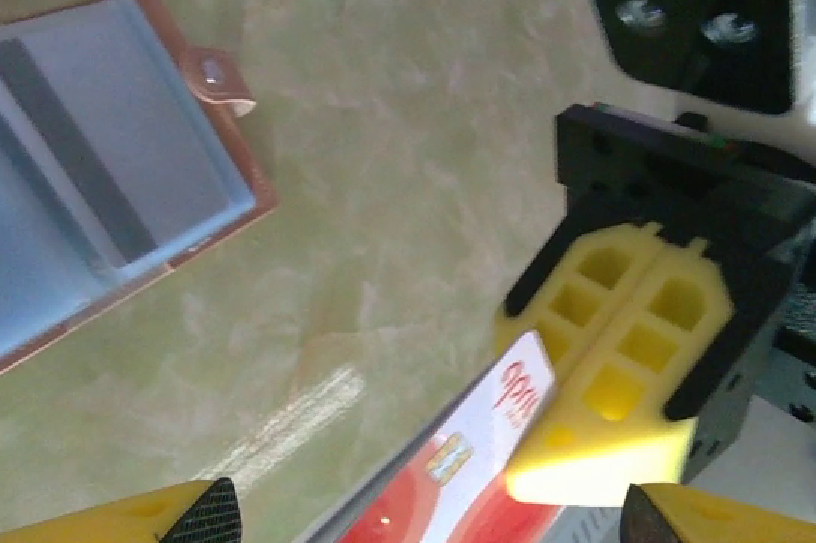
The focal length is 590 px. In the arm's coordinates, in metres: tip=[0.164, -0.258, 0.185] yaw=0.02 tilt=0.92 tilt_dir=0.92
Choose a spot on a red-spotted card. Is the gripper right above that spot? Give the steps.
Red-spotted card: at (446, 537)
Spot straight below the gripper: (403, 468)
Offset right in the image ≈ 0.021 m
Offset up in the image ≈ -0.017 m
Image right, in the arm's axes = (cos(yaw), sin(yaw)) = (cos(0.02), sin(0.02)) = (1.000, 0.020)
Image up, in the arm's axes = (-sin(yaw), cos(yaw)) = (-0.020, 1.000)
Move = offset right * image right + offset up * image up = 0.021 * (1.000, 0.020) + (-0.017) * (-0.020, 1.000) = (0.021, -0.017) m
Goal = tip + move = (0.164, -0.258) + (0.021, -0.017) = (0.185, -0.275) m
Distance to move = sqrt(0.021^2 + (-0.017)^2) = 0.027 m
Lined up (within 0.02 m)? 0.027 >= 0.02, so no
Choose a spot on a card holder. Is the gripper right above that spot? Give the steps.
Card holder: at (80, 185)
Spot straight below the gripper: (403, 468)
Offset right in the image ≈ -0.034 m
Offset up in the image ≈ 0.084 m
Image right, in the arm's axes = (cos(yaw), sin(yaw)) = (cos(0.02), sin(0.02)) = (1.000, 0.020)
Image up, in the arm's axes = (-sin(yaw), cos(yaw)) = (-0.020, 1.000)
Move = offset right * image right + offset up * image up = -0.034 * (1.000, 0.020) + 0.084 * (-0.020, 1.000) = (-0.036, 0.083) m
Goal = tip + move = (0.164, -0.258) + (-0.036, 0.083) = (0.128, -0.175) m
Distance to move = sqrt((-0.036)^2 + 0.083^2) = 0.090 m
Lined up (within 0.02 m)? 0.090 >= 0.02, so no
